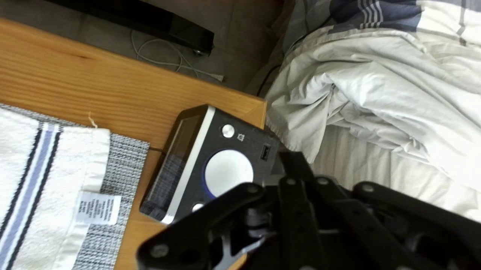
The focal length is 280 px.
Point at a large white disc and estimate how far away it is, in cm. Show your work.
Location: (229, 171)
Opposite edges: (204, 180), (249, 160)
Size in pixels = √((249 - 204)² + (180 - 160)²) = 49 px
True size ≈ 3.8 cm
Distance = focal length · true size / size in pixels = 280 · 3.8 / 49 = 21.7 cm
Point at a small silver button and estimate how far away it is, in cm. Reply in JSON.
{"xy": [227, 131], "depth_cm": 21.8}
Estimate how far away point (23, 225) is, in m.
0.211
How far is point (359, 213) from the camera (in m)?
0.097
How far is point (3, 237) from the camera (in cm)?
20.5
